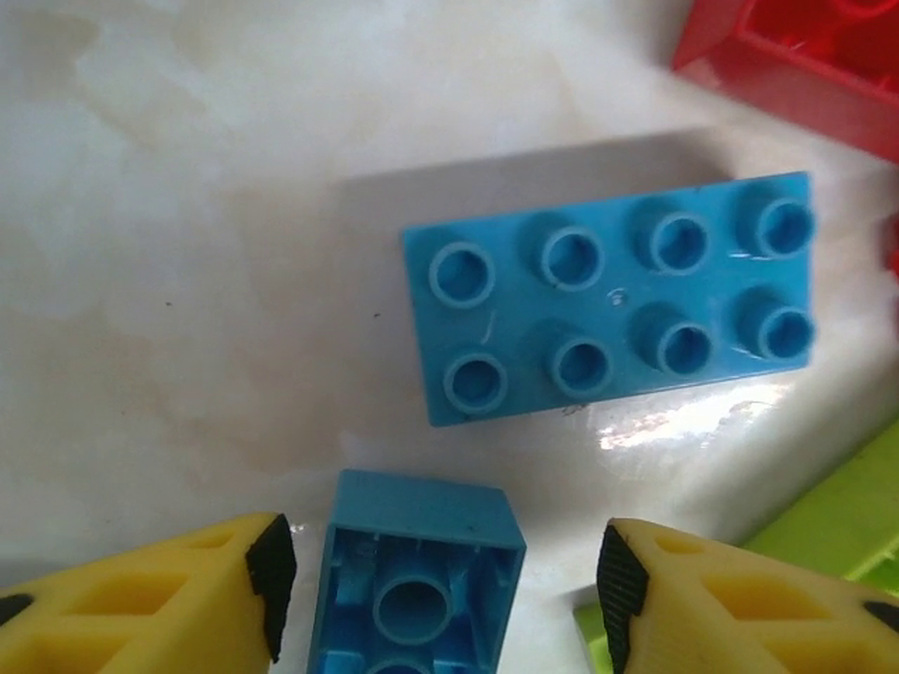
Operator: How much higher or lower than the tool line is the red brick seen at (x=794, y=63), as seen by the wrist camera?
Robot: Up 7.3 cm
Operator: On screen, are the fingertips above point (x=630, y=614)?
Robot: Yes
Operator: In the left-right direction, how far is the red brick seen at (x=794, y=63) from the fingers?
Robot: Right 4.9 cm
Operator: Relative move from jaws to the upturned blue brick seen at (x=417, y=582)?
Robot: Left 0.4 cm / down 0.2 cm / back 0.6 cm
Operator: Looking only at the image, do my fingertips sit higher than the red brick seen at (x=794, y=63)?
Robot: No
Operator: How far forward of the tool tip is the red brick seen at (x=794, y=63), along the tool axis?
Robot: 1.8 cm
